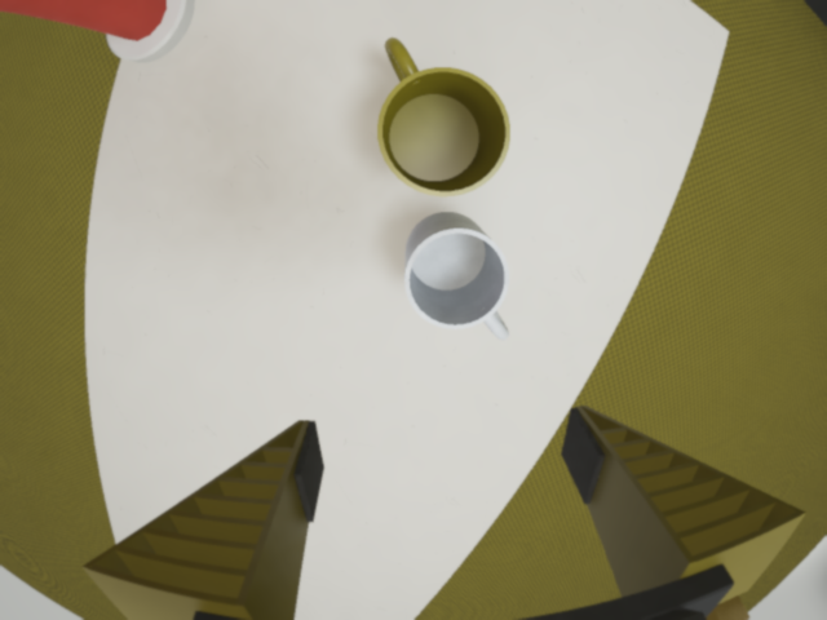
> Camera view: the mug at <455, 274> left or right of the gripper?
I'm going with right.
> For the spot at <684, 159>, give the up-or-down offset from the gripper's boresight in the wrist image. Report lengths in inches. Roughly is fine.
About 4 inches up.
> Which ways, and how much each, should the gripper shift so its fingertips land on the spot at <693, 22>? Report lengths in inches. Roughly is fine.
10 inches right, 9 inches up and 10 inches forward in the gripper frame.
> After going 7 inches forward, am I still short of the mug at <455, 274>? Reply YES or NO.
YES
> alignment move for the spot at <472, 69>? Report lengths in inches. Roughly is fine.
Move 2 inches right and 6 inches up to align with the spot at <472, 69>.
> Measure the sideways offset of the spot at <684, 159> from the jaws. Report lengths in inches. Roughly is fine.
Something like 10 inches right.
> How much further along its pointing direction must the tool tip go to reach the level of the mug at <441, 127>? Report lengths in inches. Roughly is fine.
Estimated 10 inches.
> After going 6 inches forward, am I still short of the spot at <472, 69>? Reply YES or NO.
YES
